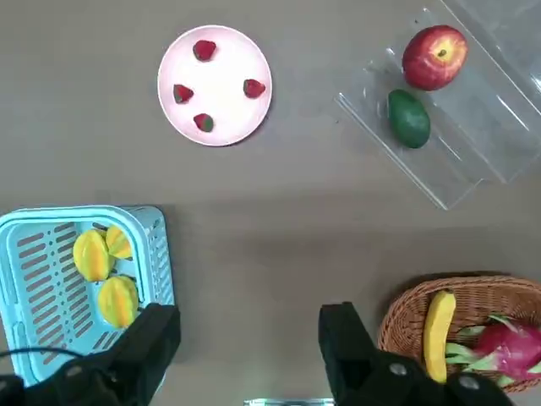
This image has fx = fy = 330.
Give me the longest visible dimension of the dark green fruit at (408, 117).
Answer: Around 9.8 cm
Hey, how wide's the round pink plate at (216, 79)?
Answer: Around 19.8 cm
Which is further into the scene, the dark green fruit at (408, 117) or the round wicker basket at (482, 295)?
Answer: The round wicker basket
